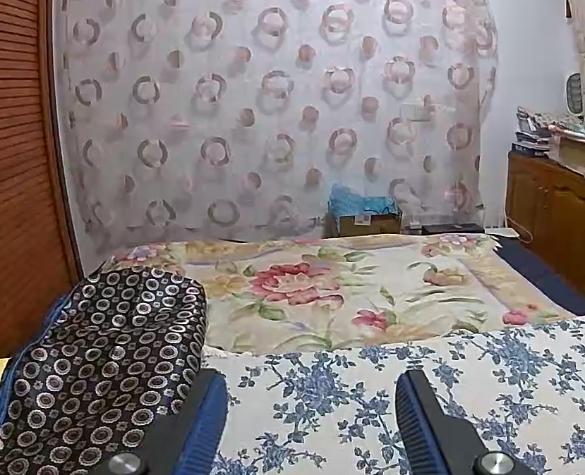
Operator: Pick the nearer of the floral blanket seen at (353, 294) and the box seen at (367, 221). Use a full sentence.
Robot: In the depth comparison of the floral blanket seen at (353, 294) and the box seen at (367, 221), the closer one is the floral blanket.
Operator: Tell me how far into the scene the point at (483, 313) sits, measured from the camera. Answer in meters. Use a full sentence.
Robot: Measured from the camera, the point at (483, 313) is 1.04m away.
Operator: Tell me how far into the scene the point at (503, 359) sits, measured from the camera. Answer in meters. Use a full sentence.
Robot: The point at (503, 359) lies at roughly 0.43m from the camera.
